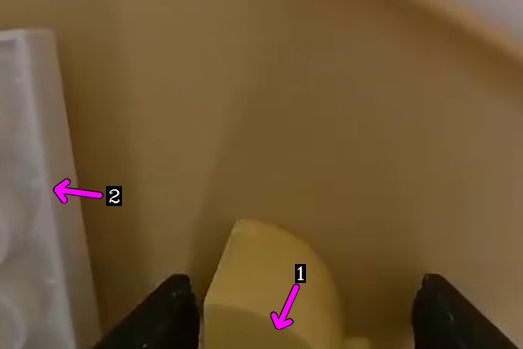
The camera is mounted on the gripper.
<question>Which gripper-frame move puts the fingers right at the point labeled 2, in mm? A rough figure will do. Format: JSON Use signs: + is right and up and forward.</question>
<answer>{"right_mm": -39, "up_mm": 25, "forward_mm": 0}</answer>
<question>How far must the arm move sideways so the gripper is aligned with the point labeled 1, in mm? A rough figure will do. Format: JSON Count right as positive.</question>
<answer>{"right_mm": -3}</answer>
